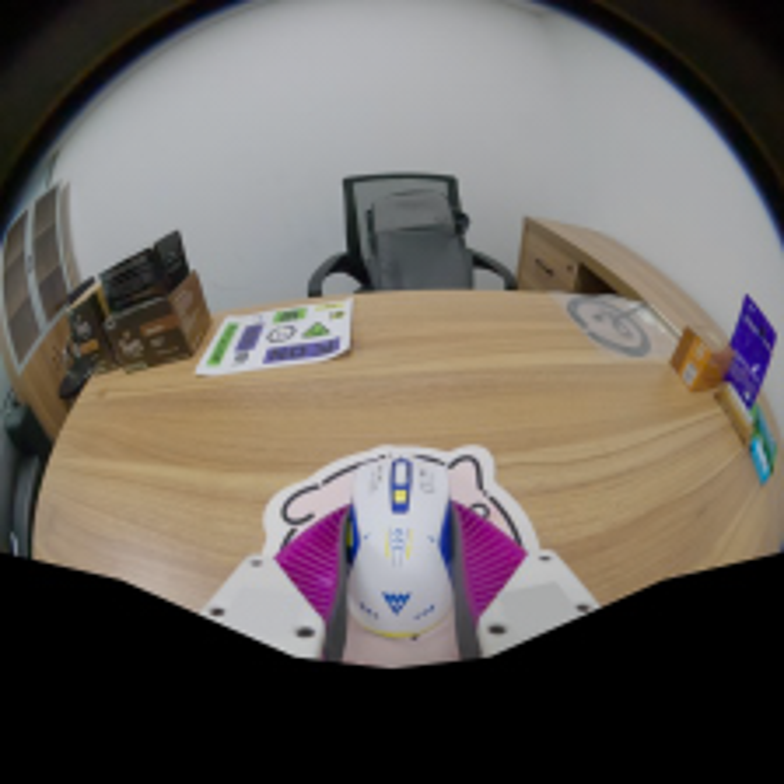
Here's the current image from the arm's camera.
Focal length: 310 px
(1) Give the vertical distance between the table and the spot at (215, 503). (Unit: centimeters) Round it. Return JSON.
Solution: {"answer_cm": 0}
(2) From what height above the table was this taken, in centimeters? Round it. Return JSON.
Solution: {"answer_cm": 20}
